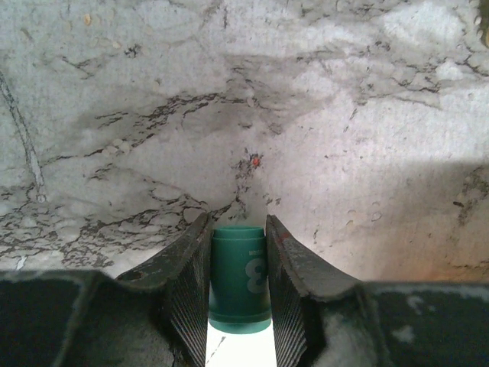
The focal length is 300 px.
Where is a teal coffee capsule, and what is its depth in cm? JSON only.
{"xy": [240, 310], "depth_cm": 12.4}
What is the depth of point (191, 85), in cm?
14.5
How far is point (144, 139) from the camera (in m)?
0.146
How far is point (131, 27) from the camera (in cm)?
13.9
